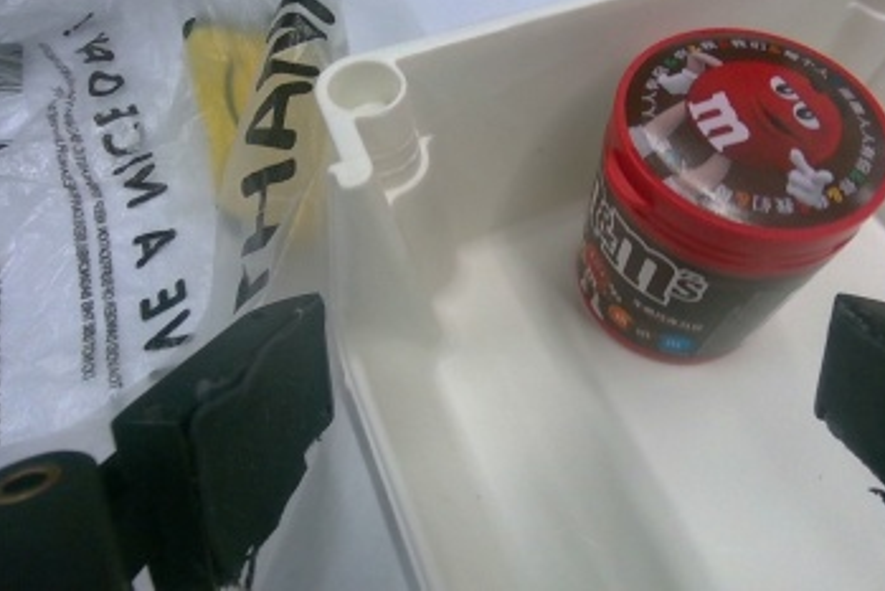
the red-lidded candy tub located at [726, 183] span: 92 millimetres
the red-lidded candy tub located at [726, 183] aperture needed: 61 millimetres
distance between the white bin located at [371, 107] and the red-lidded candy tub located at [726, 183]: 77 millimetres
